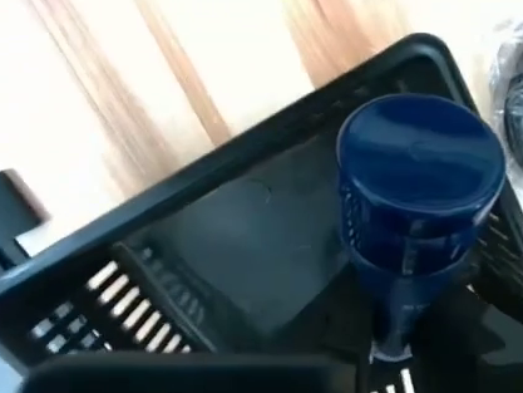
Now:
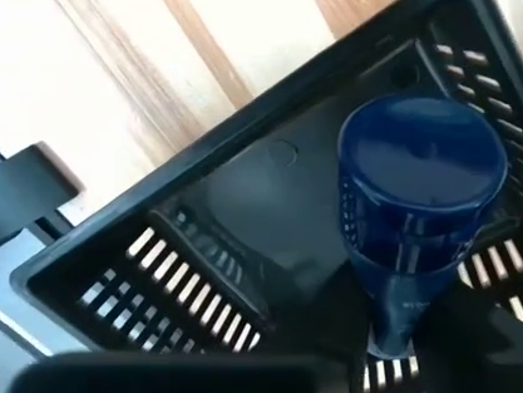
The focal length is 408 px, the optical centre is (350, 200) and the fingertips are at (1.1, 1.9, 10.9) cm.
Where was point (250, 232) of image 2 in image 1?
[218, 270]
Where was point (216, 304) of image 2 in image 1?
[175, 343]
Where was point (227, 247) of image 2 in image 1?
[191, 287]
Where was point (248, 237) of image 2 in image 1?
[215, 277]
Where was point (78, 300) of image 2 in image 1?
[28, 333]
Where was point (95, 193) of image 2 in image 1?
[60, 224]
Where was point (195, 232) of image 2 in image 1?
[159, 269]
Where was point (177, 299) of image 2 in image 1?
[135, 337]
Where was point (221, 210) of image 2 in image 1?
[191, 245]
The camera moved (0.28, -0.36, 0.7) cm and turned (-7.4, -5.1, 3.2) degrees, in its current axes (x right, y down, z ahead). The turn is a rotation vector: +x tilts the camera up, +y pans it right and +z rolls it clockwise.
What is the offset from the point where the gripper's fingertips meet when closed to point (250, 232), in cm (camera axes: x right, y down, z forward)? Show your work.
Match in image 1: (218, 270)
Lens distortion: small
Corrected for the turn = (218, 270) rotated by (7.4, 5.1, -3.2) degrees = (261, 222)
Shift in x = 261 - 250 = 11 px
Pixels from centre = 261 - 350 = -89 px
Depth = (focal length * move right - pixels from centre * move ahead) / shift = (408 * 0.28 - (-89) * 0.7) / 11 = (114.24 - (-62.3)) / 11 = 176.54 / 11 = 16.0 cm
Right of the camera = (x - centre x) * depth / focal length = (250 - 350) * 16.0 / 408 = -3.9 cm
Down from the camera = (y - centre y) * depth / focal length = (232 - 200) * 16.0 / 408 = 1.3 cm
Offset = (right, down, depth) - fingertips = (-3.9, 1.3, 16.0) - (1.1, 1.9, 10.9) = (-5.0, -0.6, 5.1) cm
Between the fingers? no
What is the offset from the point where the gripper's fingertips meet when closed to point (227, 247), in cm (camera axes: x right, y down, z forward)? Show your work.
Match in image 1: (191, 287)
Lens distortion: small
Corrected for the turn = (191, 287) rotated by (7.4, 5.1, -3.2) degrees = (238, 239)
Shift in x = 238 - 227 = 11 px
Pixels from centre = 238 - 350 = -112 px
Depth = (focal length * move right - pixels from centre * move ahead) / shift = (408 * 0.28 - (-112) * 0.7) / 11 = (114.24 - (-78.4)) / 11 = 192.64 / 11 = 17.5 cm
Right of the camera = (x - centre x) * depth / focal length = (227 - 350) * 17.5 / 408 = -5.3 cm
Down from the camera = (y - centre y) * depth / focal length = (247 - 200) * 17.5 / 408 = 2.0 cm
Offset = (right, down, depth) - fingertips = (-5.3, 2.0, 17.5) - (1.1, 1.9, 10.9) = (-6.4, 0.1, 6.6) cm
Between the fingers? no
